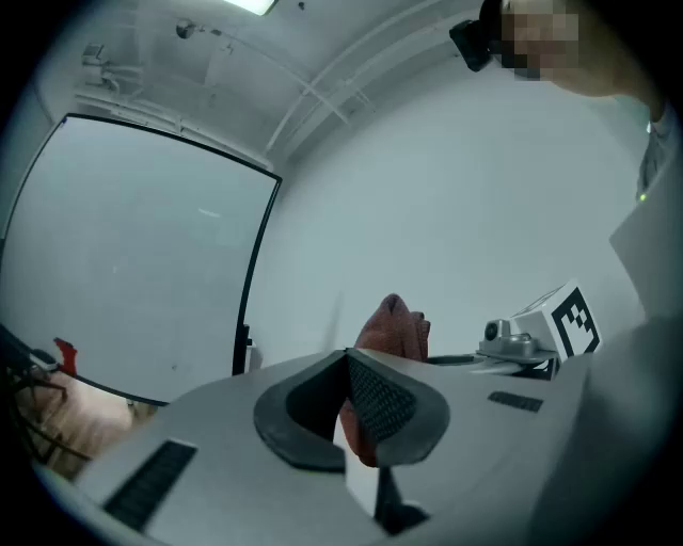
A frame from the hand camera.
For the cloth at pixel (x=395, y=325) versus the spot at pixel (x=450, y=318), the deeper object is the spot at pixel (x=450, y=318).
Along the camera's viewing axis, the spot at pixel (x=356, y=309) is 805mm out.
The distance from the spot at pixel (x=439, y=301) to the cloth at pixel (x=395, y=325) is 530mm.
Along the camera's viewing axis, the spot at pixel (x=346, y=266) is 945mm out.
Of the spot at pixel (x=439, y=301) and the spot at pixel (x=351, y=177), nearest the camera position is the spot at pixel (x=439, y=301).
